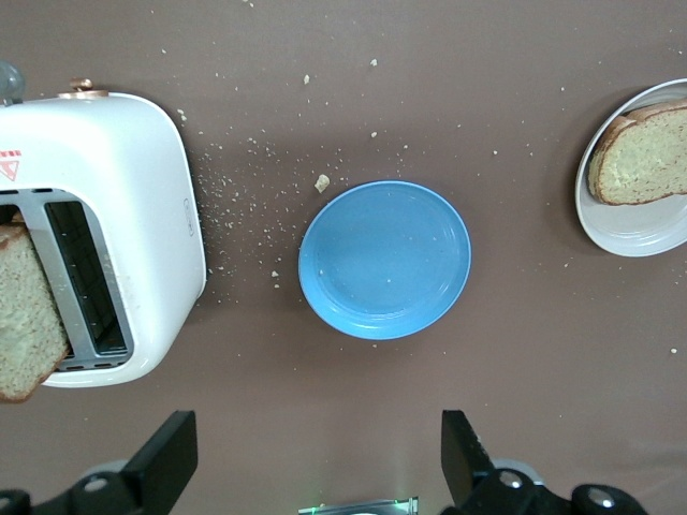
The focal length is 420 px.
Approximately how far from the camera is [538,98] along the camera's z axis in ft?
1.43

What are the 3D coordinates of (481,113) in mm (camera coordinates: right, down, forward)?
(142, -157, 437)

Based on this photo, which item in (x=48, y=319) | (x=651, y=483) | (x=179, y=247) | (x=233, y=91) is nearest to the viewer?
(x=48, y=319)

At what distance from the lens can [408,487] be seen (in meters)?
0.67

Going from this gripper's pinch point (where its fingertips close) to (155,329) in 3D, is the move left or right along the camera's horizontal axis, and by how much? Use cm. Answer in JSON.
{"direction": "left", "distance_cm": 14.4}

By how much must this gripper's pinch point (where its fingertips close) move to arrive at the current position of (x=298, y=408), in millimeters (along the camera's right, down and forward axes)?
(-57, 142, 415)

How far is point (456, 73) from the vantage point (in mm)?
419

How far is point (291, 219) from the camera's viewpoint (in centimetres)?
46.7

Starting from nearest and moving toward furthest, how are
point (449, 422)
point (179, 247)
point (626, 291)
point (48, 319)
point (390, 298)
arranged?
point (449, 422) → point (48, 319) → point (179, 247) → point (390, 298) → point (626, 291)

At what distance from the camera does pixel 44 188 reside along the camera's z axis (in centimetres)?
28.0

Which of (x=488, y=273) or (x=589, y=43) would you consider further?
(x=488, y=273)

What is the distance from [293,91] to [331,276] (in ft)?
0.68

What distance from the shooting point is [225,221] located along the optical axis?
0.46m

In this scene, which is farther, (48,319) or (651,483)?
(651,483)

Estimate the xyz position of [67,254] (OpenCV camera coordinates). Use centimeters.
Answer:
(-20.9, -0.5, 30.8)

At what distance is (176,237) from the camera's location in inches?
14.72

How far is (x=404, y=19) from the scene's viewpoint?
39.6 centimetres

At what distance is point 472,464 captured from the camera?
0.11m

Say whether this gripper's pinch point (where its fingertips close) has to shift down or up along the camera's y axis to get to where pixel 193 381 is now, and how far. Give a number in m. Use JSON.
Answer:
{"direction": "down", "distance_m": 0.095}

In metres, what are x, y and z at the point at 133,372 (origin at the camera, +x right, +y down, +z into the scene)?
(-0.176, 0.092, 0.341)

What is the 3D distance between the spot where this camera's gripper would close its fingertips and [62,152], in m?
0.24

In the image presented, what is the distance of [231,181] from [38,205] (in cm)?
18.9

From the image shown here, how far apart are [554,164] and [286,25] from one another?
32.3 centimetres

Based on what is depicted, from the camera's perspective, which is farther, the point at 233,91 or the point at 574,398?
the point at 574,398

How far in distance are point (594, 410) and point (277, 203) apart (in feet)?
1.86

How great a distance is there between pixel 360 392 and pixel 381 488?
20.3 centimetres

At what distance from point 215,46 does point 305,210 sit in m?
0.18
